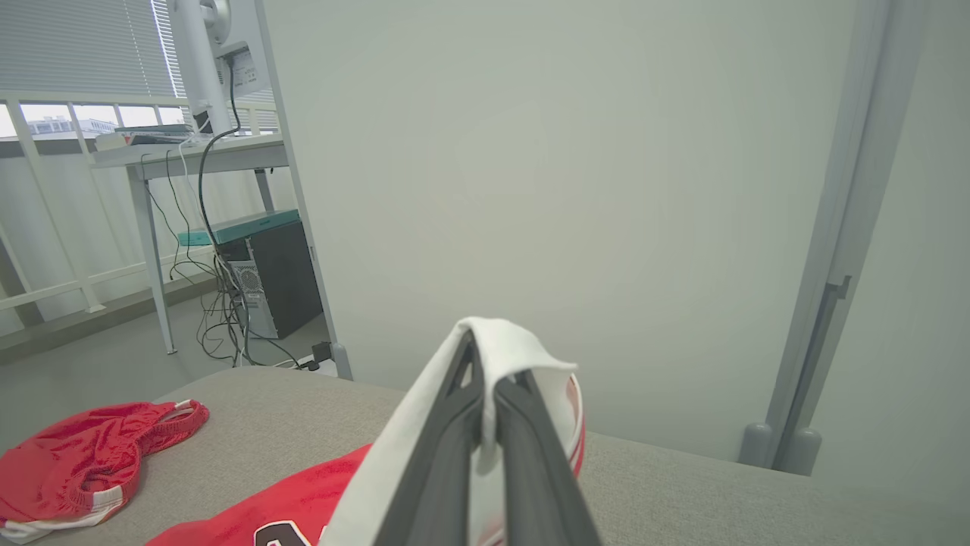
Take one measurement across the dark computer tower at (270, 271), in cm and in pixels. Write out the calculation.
Physical size ≈ 35.8 cm
Endpoints: (259, 232), (289, 333)
Size in pixels = √((289 − 259)² + (333 − 232)²) = 105 px
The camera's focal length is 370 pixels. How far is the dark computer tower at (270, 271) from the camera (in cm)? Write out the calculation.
Depth = focal length × physical size / size in pixels = 370 × 35.8 / 105 = 126.2 cm
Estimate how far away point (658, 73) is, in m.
0.503
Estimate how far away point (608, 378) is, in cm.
67.5
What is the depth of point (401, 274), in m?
0.797
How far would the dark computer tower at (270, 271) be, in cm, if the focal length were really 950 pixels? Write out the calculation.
Depth = focal length × physical size / size in pixels = 950 × 35.8 / 105 = 323.9 cm
